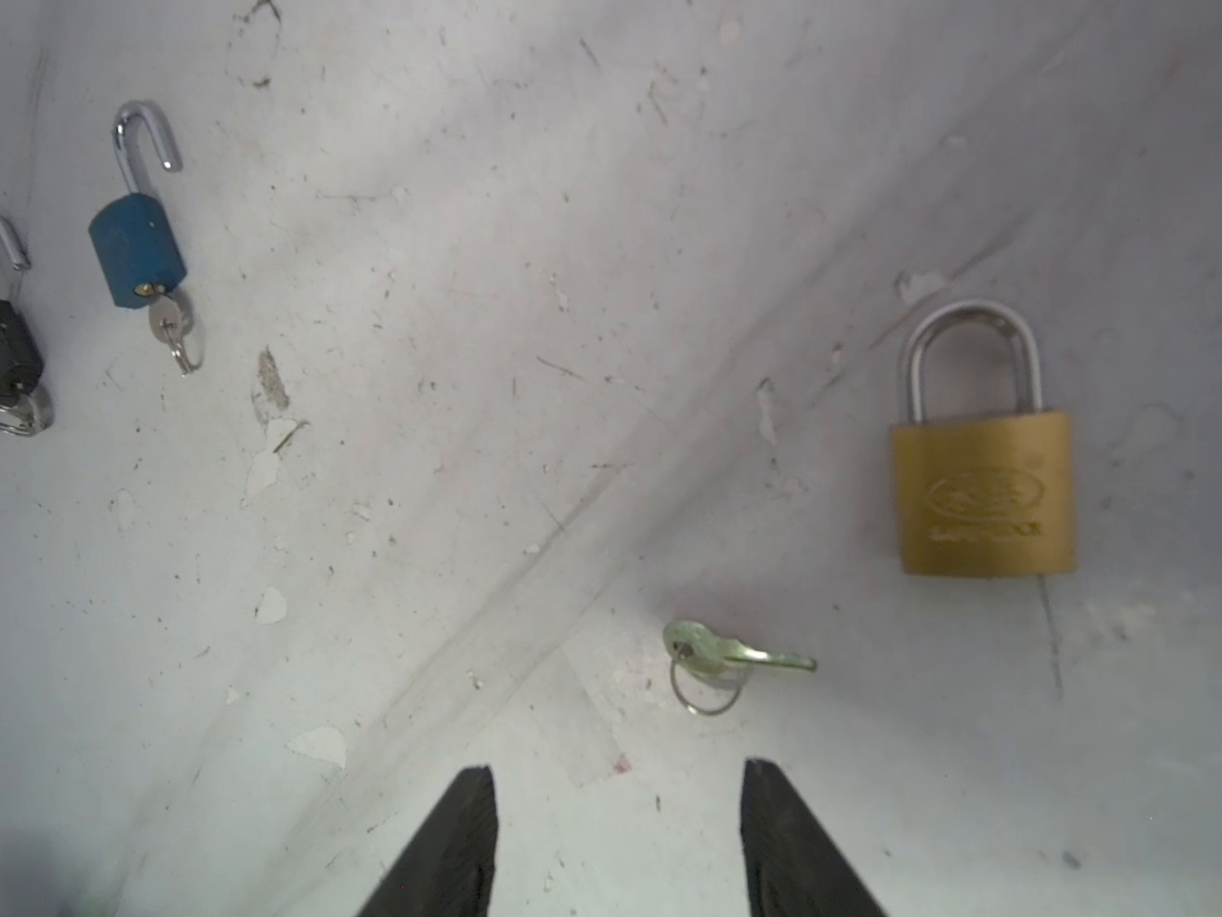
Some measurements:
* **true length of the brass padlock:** 43 mm
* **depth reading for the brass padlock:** 87 mm
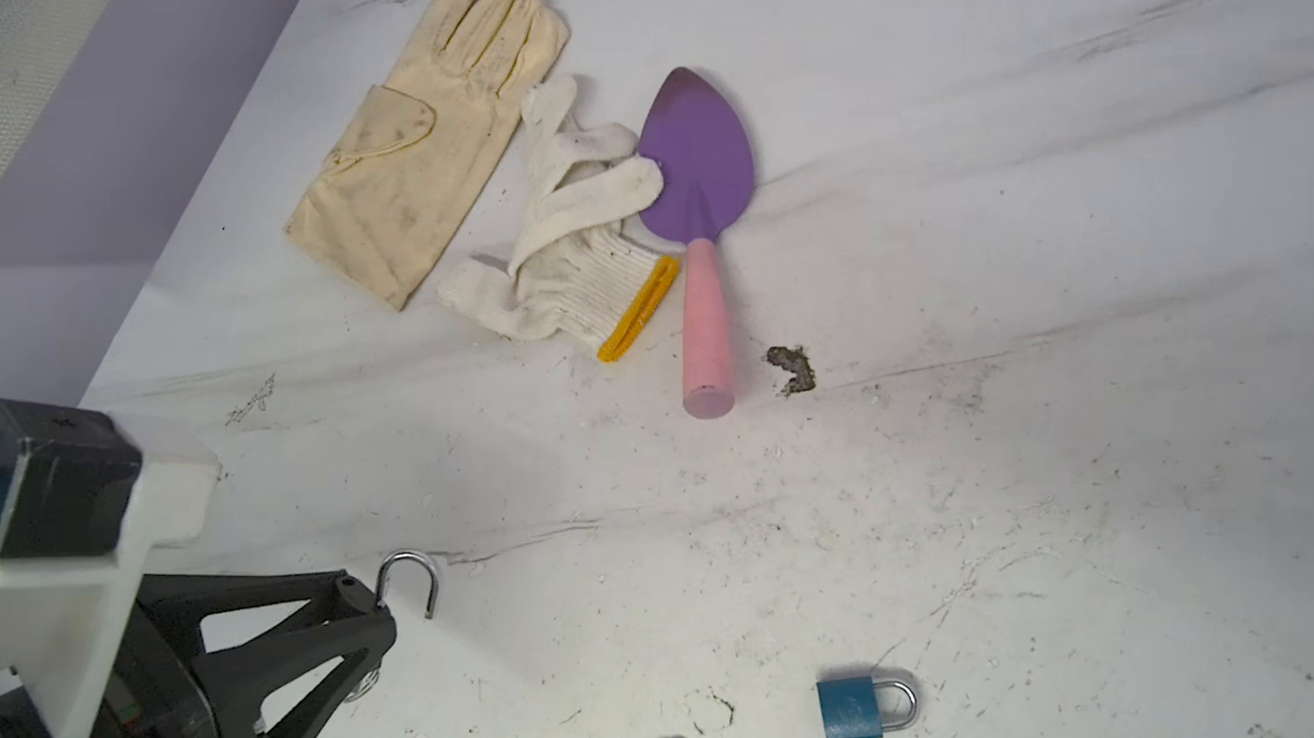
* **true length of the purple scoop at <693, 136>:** 100 mm
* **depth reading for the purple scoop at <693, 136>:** 379 mm
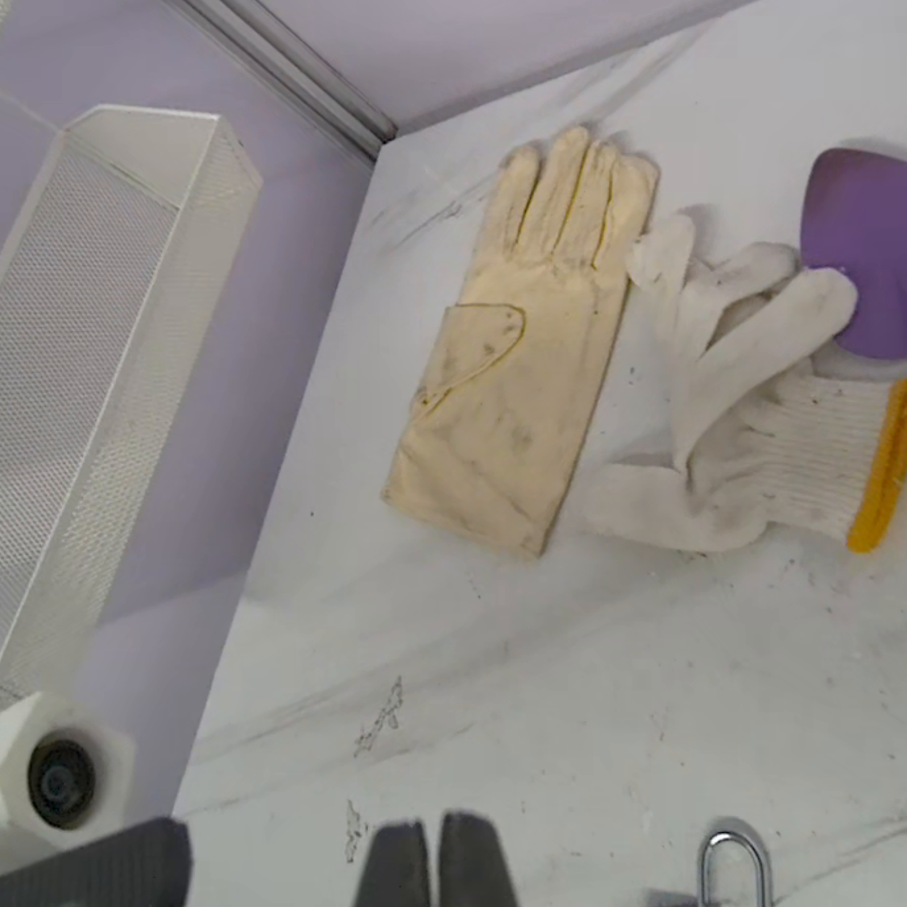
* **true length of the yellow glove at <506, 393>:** 233 mm
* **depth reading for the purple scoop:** 386 mm
